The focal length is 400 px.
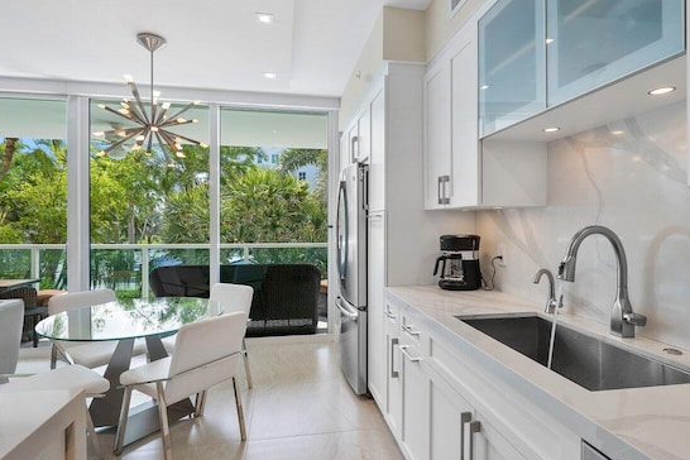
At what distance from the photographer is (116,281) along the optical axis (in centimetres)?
443

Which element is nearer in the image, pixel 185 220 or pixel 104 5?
pixel 104 5

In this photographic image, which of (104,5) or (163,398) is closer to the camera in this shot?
(163,398)

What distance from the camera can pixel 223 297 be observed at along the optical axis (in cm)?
336

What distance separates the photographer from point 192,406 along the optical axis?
276 centimetres

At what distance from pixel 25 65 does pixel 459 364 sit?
14.1ft

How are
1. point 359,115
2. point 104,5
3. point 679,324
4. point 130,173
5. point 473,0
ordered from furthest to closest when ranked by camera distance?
point 130,173
point 359,115
point 104,5
point 473,0
point 679,324

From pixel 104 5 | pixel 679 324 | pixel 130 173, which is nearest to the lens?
pixel 679 324

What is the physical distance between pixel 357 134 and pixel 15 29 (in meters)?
2.52

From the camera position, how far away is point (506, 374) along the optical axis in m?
1.10

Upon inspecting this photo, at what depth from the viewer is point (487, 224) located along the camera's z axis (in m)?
2.51

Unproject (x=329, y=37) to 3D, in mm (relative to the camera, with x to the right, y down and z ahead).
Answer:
(-120, -1493, 3132)

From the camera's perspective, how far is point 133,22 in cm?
269

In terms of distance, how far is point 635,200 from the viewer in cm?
146

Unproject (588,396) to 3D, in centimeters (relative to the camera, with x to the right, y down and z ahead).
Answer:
(54, 37, 89)

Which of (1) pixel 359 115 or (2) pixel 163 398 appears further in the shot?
(1) pixel 359 115

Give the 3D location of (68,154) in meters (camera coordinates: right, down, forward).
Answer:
(-2.80, -0.76, 4.16)

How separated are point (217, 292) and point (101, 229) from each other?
1.84m

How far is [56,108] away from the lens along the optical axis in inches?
168

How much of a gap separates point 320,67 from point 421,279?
2246 millimetres

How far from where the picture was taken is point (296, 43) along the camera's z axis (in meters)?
3.26

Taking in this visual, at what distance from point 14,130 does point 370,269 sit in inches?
161

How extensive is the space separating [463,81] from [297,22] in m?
1.47
